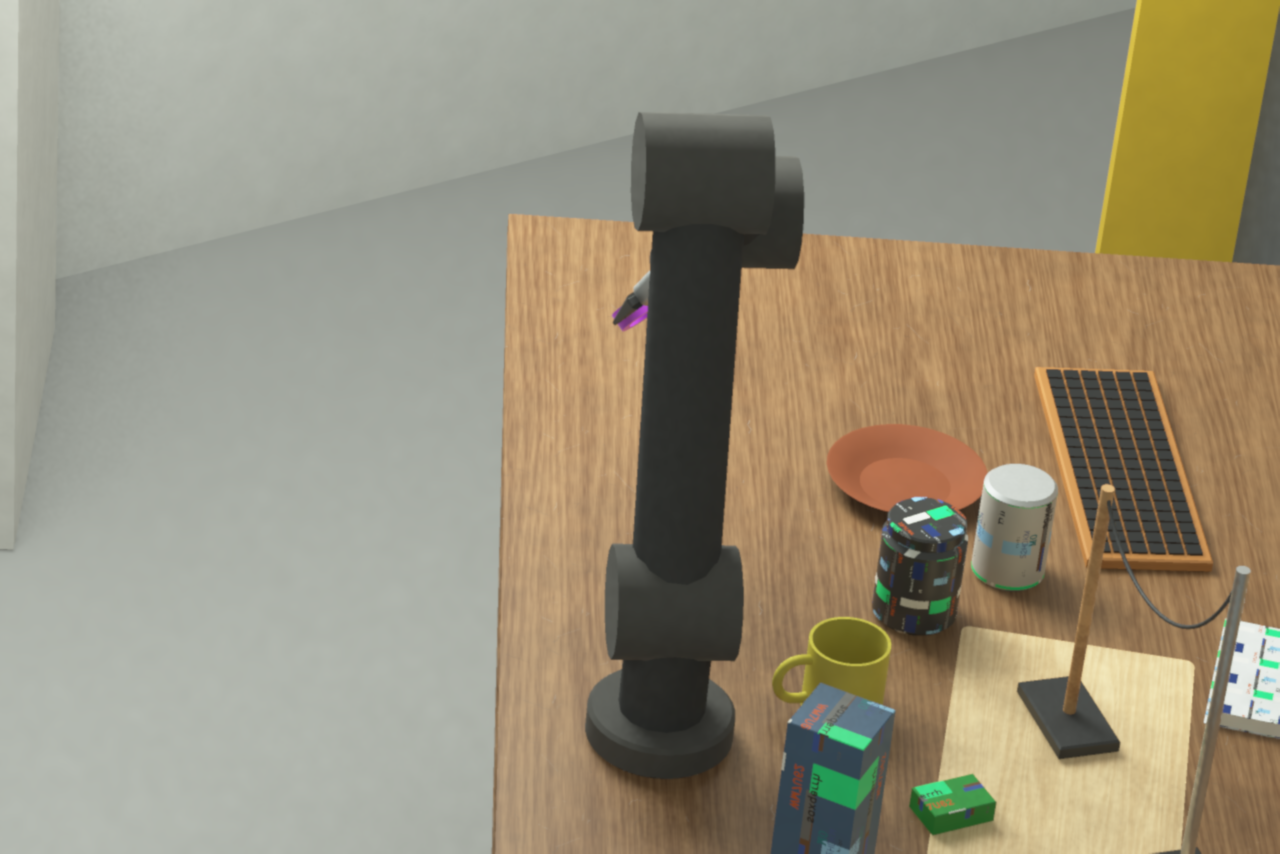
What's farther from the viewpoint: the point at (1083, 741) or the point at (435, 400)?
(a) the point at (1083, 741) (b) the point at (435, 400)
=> b
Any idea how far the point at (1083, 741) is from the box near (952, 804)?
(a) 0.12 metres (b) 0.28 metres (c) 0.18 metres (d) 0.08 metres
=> c
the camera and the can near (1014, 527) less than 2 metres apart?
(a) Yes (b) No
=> b
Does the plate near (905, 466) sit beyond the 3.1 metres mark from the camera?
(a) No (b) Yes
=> b
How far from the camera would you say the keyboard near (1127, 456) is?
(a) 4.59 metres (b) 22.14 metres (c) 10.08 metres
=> a
